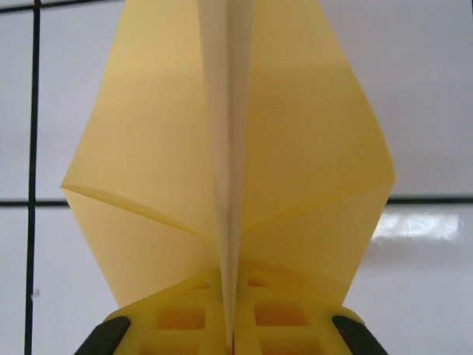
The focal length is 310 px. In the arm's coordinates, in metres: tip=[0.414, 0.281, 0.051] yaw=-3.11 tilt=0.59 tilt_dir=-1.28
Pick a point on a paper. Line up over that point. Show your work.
Paper: at (196, 79)
Going straight down, the gripper lands at: (244, 261)
Gap right in the picture ≈ -0.018 m
Gap up in the picture ≈ 0.078 m
Picture right, in the arm's axes = (cos(yaw), sin(yaw)) = (cos(-3.11), sin(-3.11)) = (-1.000, -0.032)
Picture up, in the arm's axes = (-sin(yaw), cos(yaw)) = (0.032, -1.000)
Move = gap right × picture right + gap up × picture up = -0.018 × (-1.000, -0.032) + 0.078 × (0.032, -1.000) = (0.020, -0.077) m
Target = tip + move = (0.414, 0.281) + (0.020, -0.077) = (0.434, 0.204) m
Length of the move = √(0.020² + (-0.077)²) = 0.080 m
Lined up already (within 0.02 m)? 0.080 ≥ 0.02, so no
